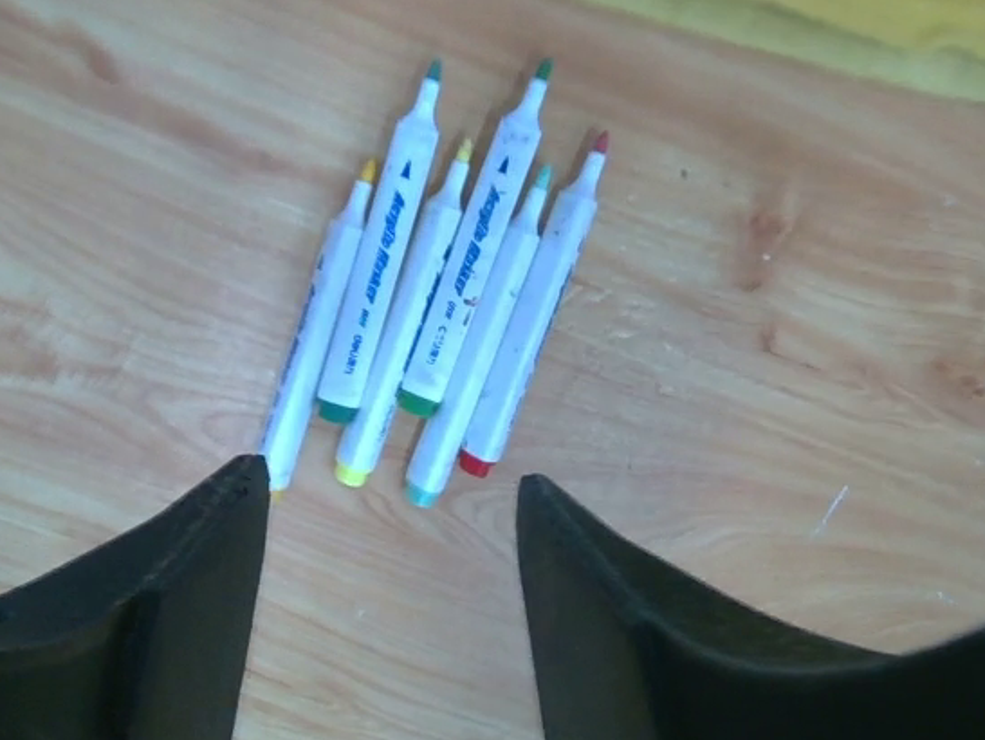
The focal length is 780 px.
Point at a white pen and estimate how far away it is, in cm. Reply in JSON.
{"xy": [441, 439], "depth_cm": 24.5}
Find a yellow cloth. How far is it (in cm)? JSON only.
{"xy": [984, 33], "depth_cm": 22.2}
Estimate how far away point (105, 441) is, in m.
0.254
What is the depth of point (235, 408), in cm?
25.2
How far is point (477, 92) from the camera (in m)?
0.233
